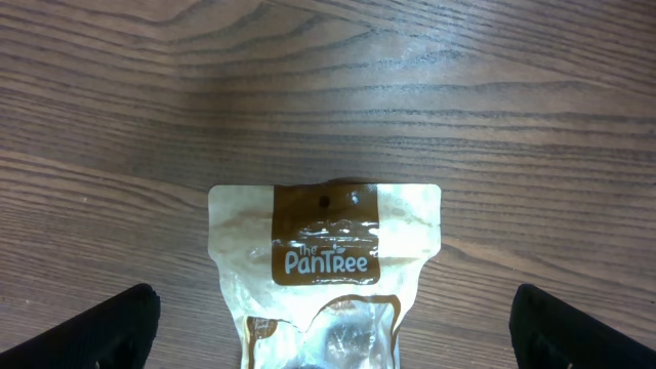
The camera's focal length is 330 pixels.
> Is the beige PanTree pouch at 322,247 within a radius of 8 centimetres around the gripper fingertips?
No
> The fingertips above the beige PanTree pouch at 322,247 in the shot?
No
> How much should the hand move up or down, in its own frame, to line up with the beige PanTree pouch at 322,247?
Down 5.7 centimetres
